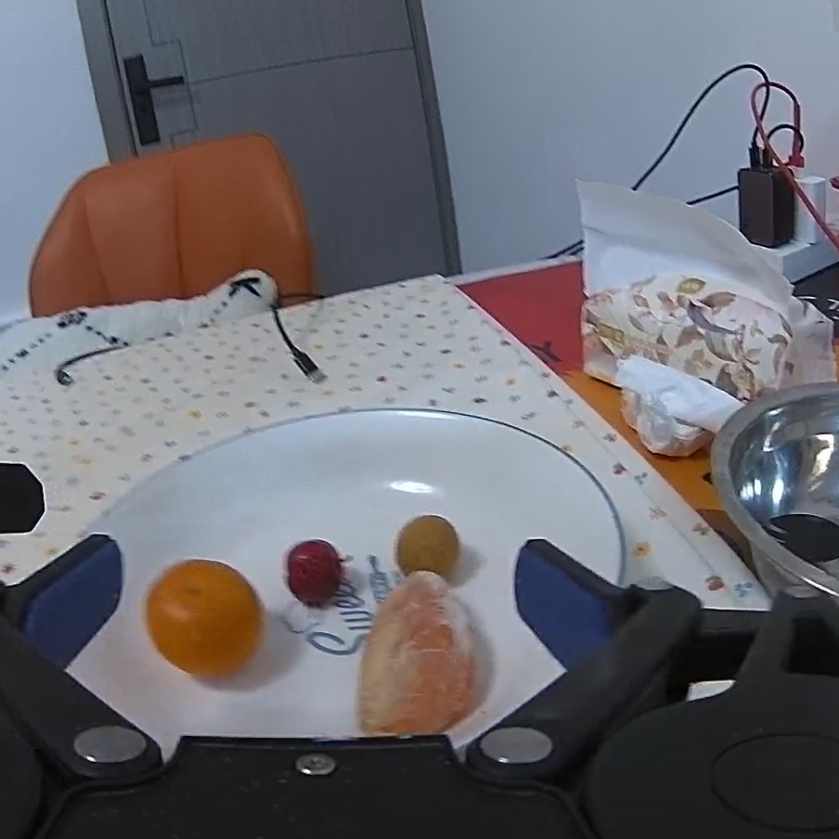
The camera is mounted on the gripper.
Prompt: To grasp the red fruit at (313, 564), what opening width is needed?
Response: about 2.2 cm

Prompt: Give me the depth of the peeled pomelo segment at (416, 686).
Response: about 19.4 cm

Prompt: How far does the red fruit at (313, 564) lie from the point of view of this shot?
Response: about 25.7 cm

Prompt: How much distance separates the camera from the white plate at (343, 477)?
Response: about 32.1 cm

